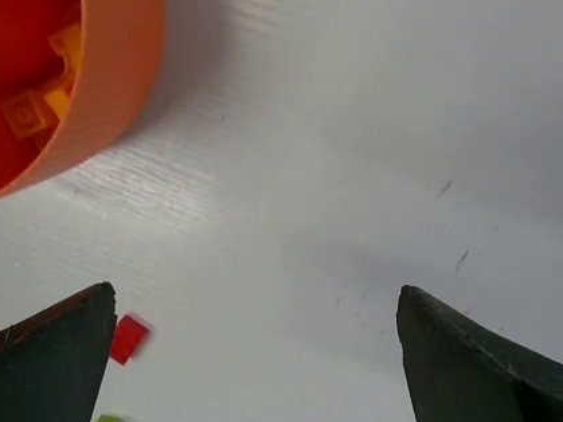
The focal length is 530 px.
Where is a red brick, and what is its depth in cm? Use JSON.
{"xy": [128, 338], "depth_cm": 29.4}
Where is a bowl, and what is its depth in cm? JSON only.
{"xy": [108, 32], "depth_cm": 16.5}
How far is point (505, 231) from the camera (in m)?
0.250
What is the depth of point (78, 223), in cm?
28.6
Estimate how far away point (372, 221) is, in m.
0.259
